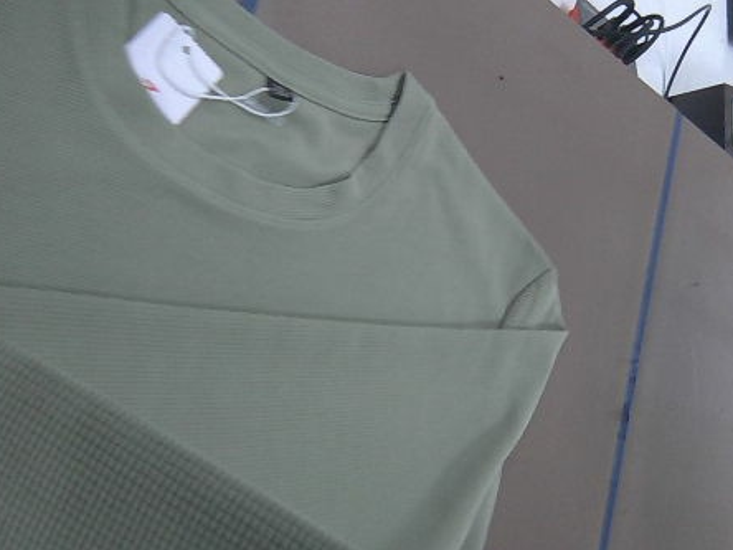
1. Can the camera see the collar right now?
Yes
